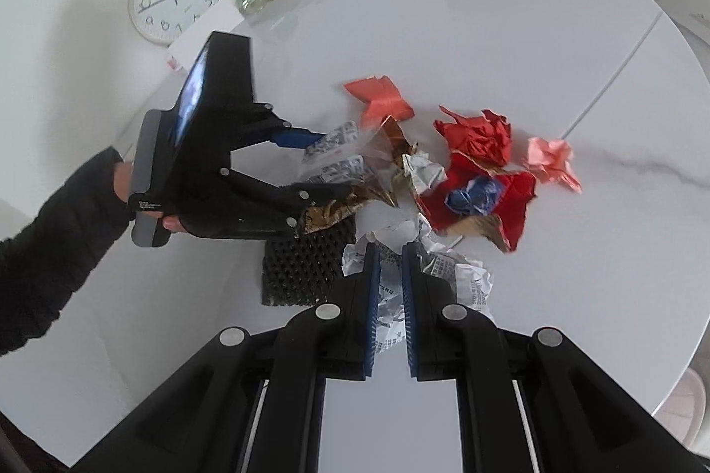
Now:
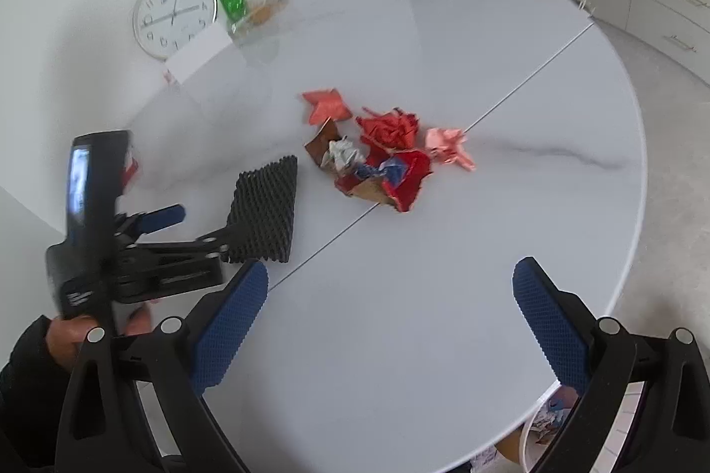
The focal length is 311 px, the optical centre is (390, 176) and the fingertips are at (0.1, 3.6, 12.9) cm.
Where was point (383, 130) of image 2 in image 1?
[474, 141]
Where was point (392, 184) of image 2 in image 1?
[497, 219]
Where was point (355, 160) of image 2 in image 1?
[438, 180]
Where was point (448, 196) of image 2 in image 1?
[554, 224]
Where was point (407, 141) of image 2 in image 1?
[504, 155]
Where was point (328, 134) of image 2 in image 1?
[389, 137]
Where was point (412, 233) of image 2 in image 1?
[526, 276]
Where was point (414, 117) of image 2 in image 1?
[505, 120]
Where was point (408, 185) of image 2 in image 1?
[512, 214]
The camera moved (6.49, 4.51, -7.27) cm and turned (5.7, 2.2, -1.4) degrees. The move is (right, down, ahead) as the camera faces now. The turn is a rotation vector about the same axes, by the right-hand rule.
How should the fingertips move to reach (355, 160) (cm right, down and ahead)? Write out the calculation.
Match in image 1: (438, 180)
Lens distortion: small
Corrected for the turn = (438, 180) rotated by (-5.7, -2.2, 1.4) degrees = (426, 212)
Disparity in x = 426 - 355 = 71 px
Pixels from centre = 426 - 390 = 36 px
Depth = (focal length * move right - pixels from centre * move ahead) / disparity = (311 * 6.49 - 36 * (-7.27)) / 71 = (2018.39 - (-261.72)) / 71 = 2280.11 / 71 = 32.1 cm
Right of the camera = (x - centre x) * depth / focal length = (355 - 390) * 32.1 / 311 = -3.6 cm
Down from the camera = (y - centre y) * depth / focal length = (160 - 176) * 32.1 / 311 = -1.7 cm
From the fingertips = (right, down, depth) - fingertips = (-3.6, -1.7, 32.1) - (0.1, 3.6, 12.9) = (-3.7, -5.3, 19.2) cm
Is that point where the fingertips would close? no
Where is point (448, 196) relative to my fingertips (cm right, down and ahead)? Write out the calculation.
Match in image 1: (554, 224)
Lens distortion: too large to triangulate
Depth by eye ≈ 29.5 cm
Right of the camera = (x - centre x) * depth / focal length = (448 - 390) * 29.5 / 311 = 5.5 cm
Down from the camera = (y - centre y) * depth / focal length = (196 - 176) * 29.5 / 311 = 1.9 cm
From the fingertips = (right, down, depth) - fingertips = (5.5, 1.9, 29.5) - (0.1, 3.6, 12.9) = (5.4, -1.7, 16.6) cm
Is that point where the fingertips would close? no
